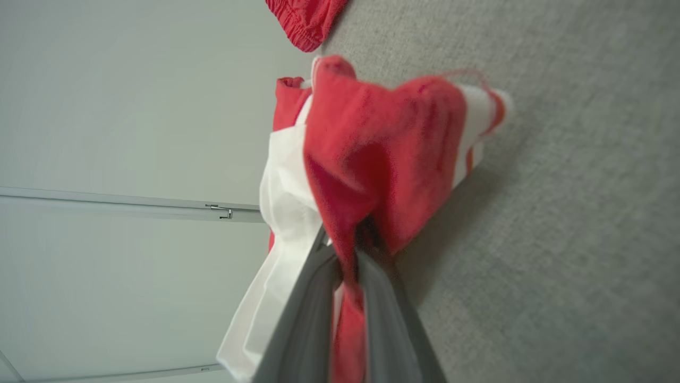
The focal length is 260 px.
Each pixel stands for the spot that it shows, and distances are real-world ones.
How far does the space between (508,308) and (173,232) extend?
908 millimetres

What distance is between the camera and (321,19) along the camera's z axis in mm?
182

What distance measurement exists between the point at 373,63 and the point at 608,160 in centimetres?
10.4

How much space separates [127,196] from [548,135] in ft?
2.90

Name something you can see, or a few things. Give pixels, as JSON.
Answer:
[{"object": "cloth", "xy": [382, 149]}]

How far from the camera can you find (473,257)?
8.1 centimetres

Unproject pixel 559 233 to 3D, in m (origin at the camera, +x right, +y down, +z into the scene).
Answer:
(0.054, 0.011, 0.063)

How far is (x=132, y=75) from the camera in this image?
541 mm

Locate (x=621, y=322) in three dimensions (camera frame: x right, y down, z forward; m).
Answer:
(0.061, 0.029, 0.053)

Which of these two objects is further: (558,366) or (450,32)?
(450,32)

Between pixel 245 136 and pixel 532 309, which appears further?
pixel 245 136

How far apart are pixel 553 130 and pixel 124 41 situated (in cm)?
71.1

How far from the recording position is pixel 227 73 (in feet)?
1.93

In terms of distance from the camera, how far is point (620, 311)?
5.3 cm

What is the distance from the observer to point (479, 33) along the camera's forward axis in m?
0.08

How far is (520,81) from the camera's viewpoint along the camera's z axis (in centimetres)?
7.1

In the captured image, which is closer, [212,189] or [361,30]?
[361,30]

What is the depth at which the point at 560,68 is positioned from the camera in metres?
0.06
